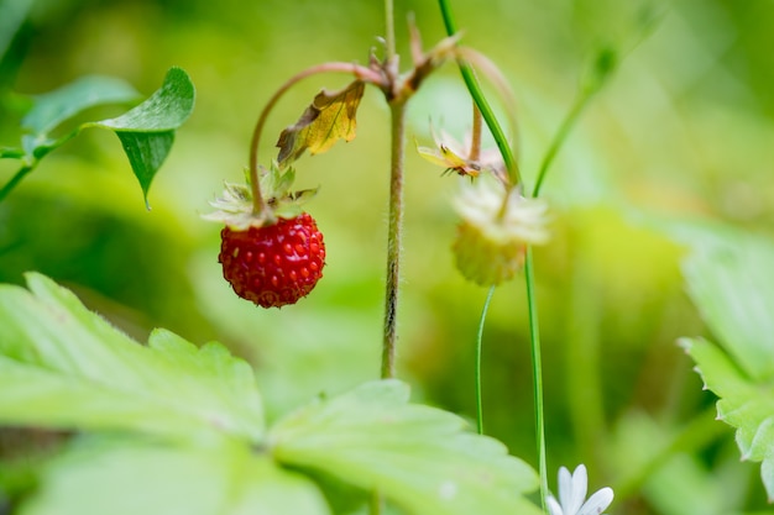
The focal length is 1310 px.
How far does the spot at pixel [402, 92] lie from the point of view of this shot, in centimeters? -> roughly 13.7 cm
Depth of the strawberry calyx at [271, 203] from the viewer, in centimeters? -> roughly 15.0 cm
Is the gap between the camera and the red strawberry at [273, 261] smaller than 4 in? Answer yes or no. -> no
